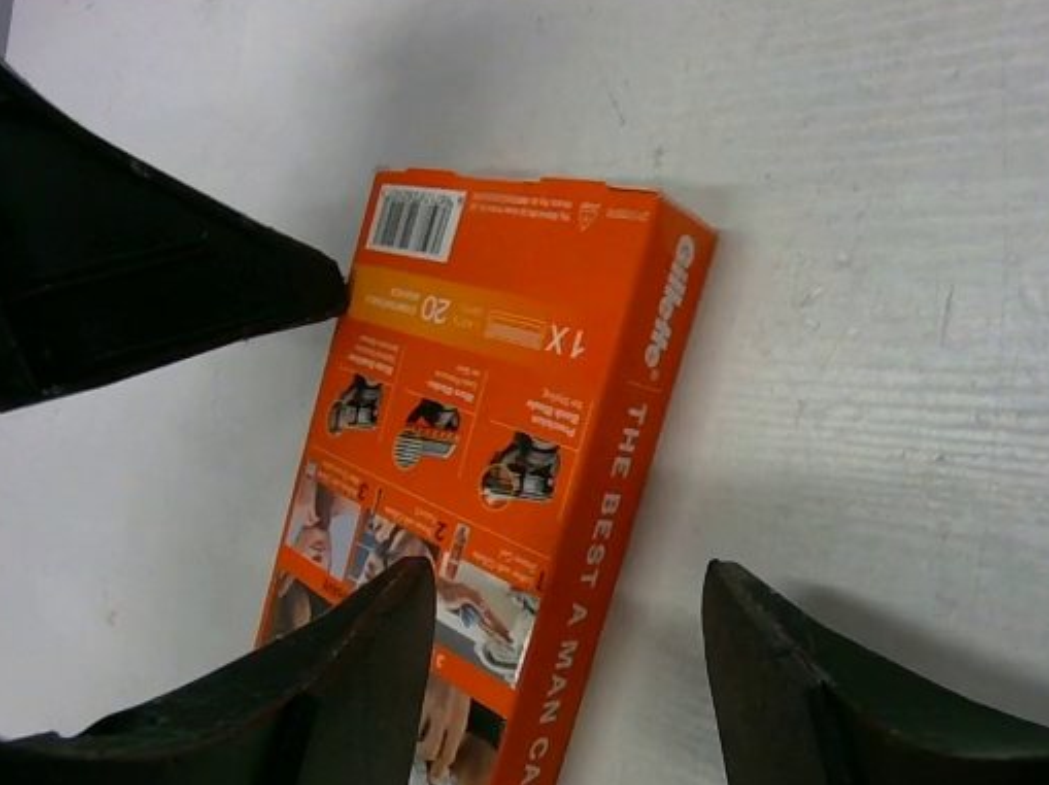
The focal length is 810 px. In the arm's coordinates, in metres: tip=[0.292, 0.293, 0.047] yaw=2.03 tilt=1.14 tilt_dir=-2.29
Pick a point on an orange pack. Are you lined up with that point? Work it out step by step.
Orange pack: pixel (505, 351)
Spot straight below the gripper: (664, 566)
Offset right in the image ≈ -0.023 m
Offset up in the image ≈ 0.047 m
Image right, in the arm's axes = (cos(yaw), sin(yaw)) = (cos(2.03), sin(2.03)) = (-0.443, 0.896)
Image up, in the arm's axes = (-sin(yaw), cos(yaw)) = (-0.896, -0.443)
Move = offset right × image right + offset up × image up = -0.023 × (-0.443, 0.896) + 0.047 × (-0.896, -0.443) = (-0.032, -0.041) m
New position = tip + move = (0.292, 0.293) + (-0.032, -0.041) = (0.260, 0.252) m
Distance to move = √((-0.032)² + (-0.041)²) = 0.052 m
Lined up (within 0.02 m)? 0.052 ≥ 0.02, so no
